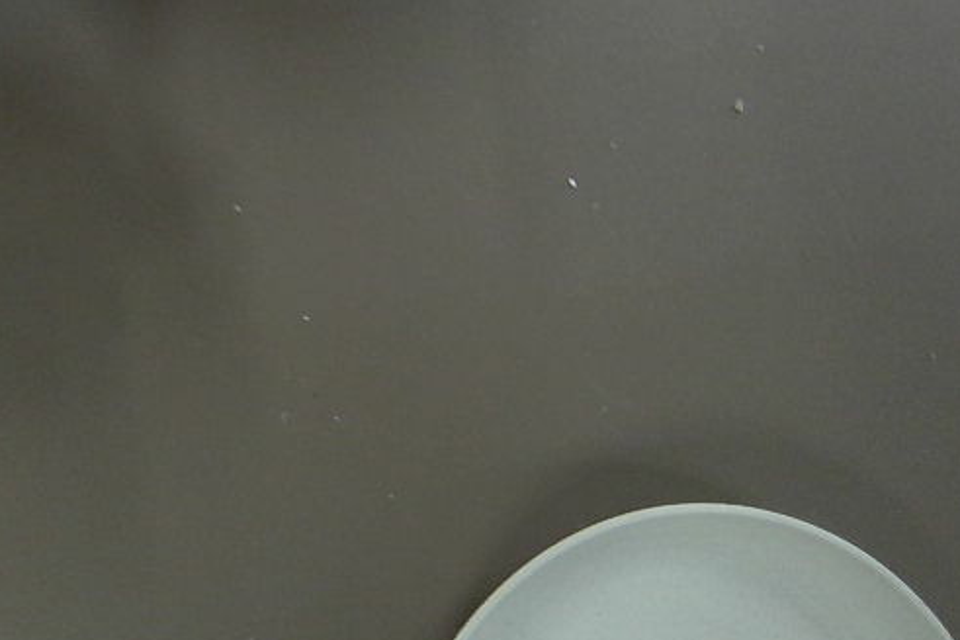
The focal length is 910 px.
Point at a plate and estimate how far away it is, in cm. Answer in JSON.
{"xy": [687, 615], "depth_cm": 31.8}
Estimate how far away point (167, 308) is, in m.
0.321
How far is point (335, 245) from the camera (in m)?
0.326
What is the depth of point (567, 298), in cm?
33.1
